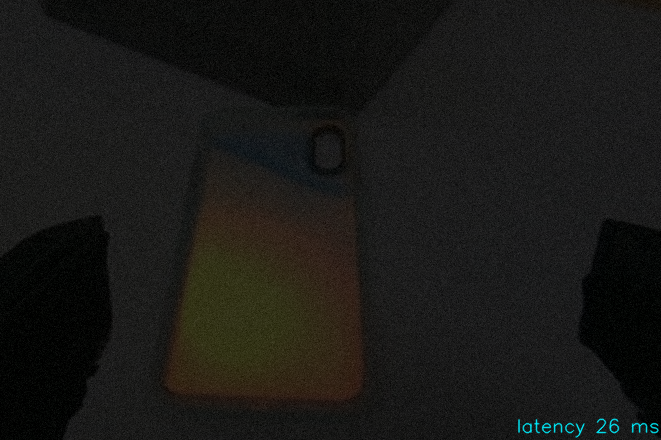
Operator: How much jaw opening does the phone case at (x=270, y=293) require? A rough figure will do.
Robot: 72 millimetres
